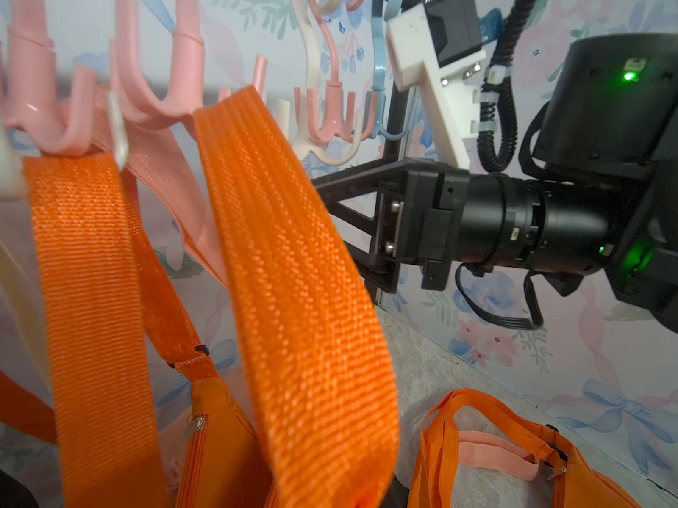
Need depth of the surface at column 264, row 40 from the camera. Use inches.
15.8 inches
Identify whichever of the surface at column 84, row 433 and the orange strap at column 293, row 273 lies farther from the camera.
the surface at column 84, row 433
Please report the distance between the lens and the surface at column 569, row 352. Use inches.
21.7 inches
